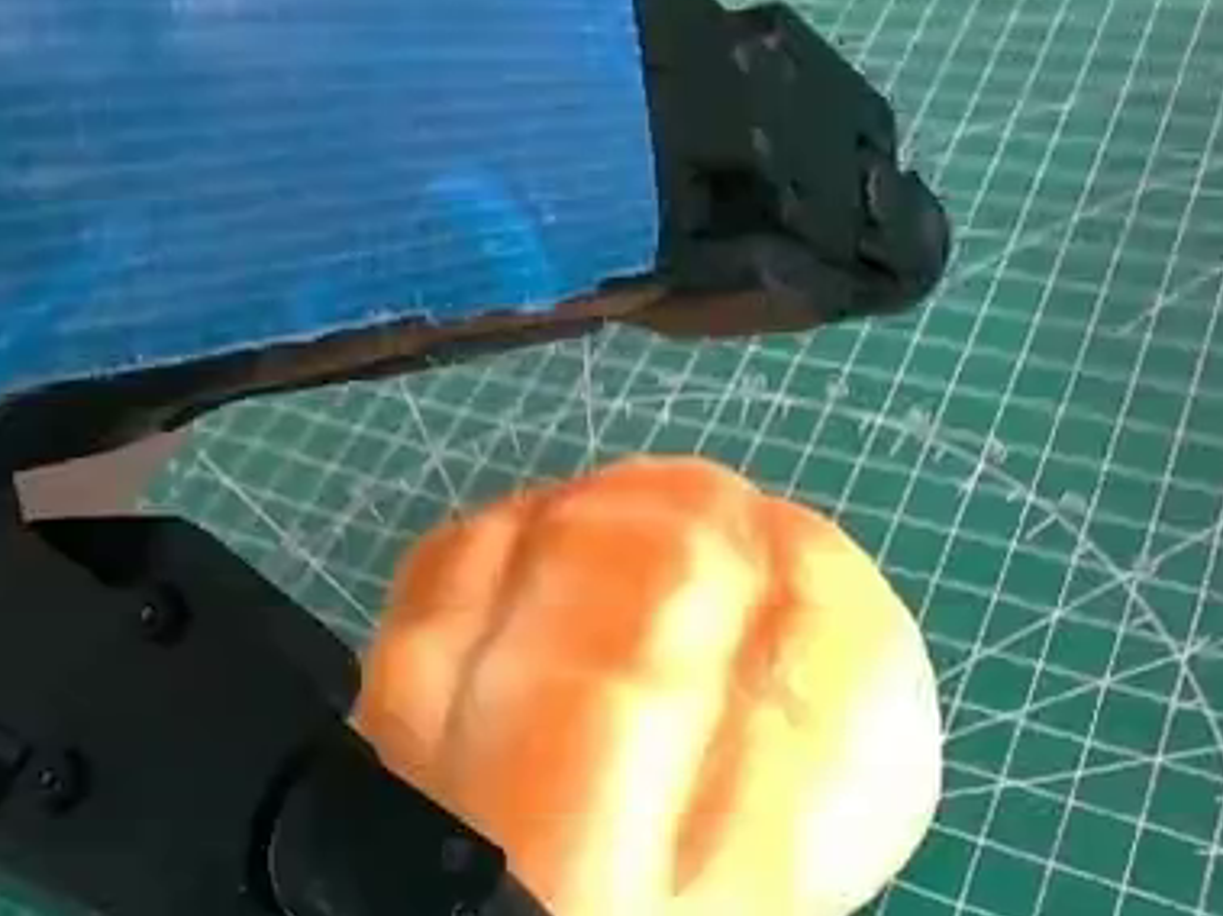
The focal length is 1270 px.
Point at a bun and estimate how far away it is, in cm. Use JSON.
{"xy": [659, 707], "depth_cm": 14.8}
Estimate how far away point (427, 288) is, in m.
0.073
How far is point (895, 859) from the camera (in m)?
0.158
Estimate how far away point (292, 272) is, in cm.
6.6
